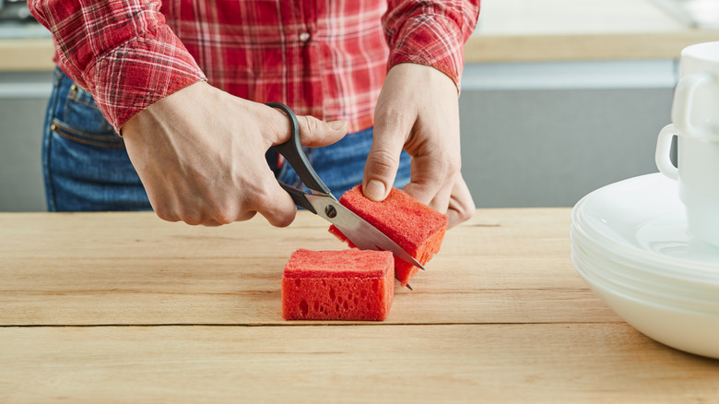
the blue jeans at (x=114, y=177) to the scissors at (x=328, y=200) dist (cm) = 28
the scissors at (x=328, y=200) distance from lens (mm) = 690
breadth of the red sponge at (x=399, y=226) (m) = 0.07
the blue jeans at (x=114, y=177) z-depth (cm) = 90
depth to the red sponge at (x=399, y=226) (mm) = 685
